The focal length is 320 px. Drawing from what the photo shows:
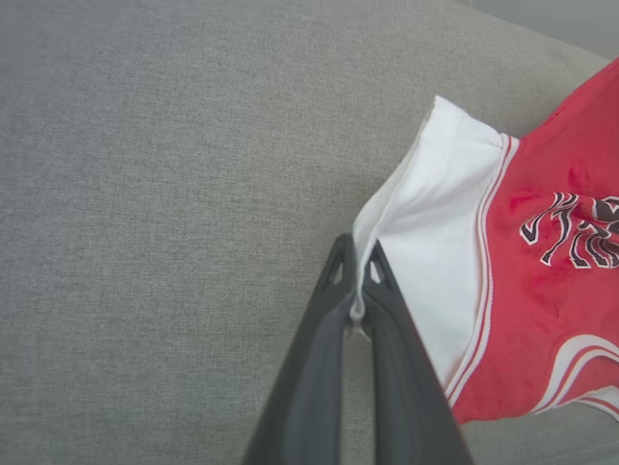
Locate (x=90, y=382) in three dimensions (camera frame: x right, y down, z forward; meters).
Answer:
(-0.112, 0.077, 0.172)

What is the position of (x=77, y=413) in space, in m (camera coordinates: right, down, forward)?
(-0.117, 0.091, 0.168)

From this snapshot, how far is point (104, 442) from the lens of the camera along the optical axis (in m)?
0.17

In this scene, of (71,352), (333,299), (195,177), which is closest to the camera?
(333,299)

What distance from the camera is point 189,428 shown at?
0.580ft

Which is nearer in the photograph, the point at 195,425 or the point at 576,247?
the point at 195,425

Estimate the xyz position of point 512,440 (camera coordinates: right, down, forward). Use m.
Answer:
(0.147, 0.152, 0.212)

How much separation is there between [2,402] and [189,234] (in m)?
0.12

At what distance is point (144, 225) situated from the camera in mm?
194

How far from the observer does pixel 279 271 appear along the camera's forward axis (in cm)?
20.1

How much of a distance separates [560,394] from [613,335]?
0.09 meters

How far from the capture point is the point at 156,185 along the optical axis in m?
0.20

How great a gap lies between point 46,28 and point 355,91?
225mm

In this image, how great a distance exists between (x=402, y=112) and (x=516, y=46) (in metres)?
0.23

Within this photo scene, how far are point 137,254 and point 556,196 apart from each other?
0.31 m

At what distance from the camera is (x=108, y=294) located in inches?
7.17

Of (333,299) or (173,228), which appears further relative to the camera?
(173,228)

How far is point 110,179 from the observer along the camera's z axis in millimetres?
198

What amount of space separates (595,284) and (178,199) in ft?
1.12

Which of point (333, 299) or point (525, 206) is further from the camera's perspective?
point (525, 206)

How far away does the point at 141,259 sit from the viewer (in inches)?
7.44

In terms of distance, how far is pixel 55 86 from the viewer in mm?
210

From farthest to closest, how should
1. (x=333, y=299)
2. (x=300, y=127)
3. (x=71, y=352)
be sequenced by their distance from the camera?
(x=300, y=127), (x=71, y=352), (x=333, y=299)
